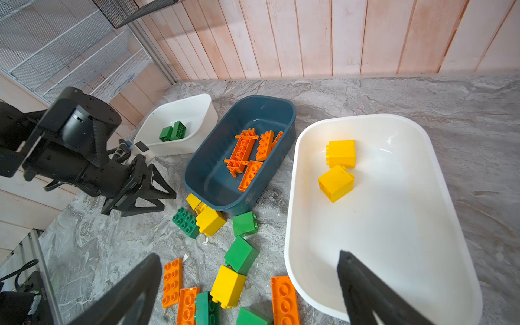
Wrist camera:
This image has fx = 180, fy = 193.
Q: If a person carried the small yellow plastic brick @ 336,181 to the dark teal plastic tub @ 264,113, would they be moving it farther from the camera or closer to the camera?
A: Farther
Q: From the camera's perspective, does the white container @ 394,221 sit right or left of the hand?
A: Right
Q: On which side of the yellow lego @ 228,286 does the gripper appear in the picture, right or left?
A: Right
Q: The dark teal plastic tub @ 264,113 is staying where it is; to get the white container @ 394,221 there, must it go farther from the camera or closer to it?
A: Farther
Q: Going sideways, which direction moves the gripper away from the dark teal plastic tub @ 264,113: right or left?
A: Left
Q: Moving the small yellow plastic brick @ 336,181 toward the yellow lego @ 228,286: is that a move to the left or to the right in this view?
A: Left
